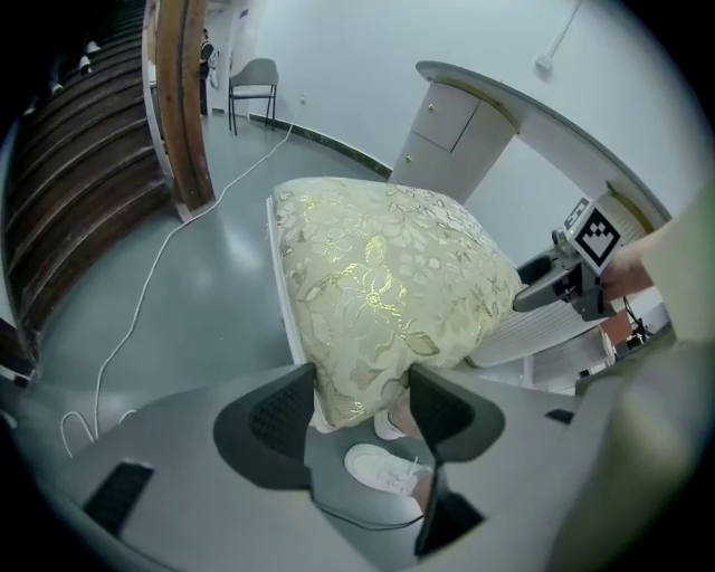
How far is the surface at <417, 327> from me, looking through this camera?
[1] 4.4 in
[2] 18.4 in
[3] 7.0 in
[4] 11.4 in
1
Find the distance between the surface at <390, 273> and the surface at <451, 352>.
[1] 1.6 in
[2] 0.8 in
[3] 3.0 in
3
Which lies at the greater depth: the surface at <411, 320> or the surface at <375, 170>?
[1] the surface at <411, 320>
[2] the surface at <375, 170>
2
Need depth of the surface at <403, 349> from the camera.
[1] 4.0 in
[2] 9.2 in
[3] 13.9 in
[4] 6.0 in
1
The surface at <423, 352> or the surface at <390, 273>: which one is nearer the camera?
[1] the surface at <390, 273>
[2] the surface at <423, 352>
2
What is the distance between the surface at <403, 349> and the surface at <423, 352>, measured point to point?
0.6 in
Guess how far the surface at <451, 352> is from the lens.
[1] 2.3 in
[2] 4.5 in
2
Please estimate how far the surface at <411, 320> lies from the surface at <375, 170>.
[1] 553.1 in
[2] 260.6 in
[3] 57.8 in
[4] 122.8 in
3
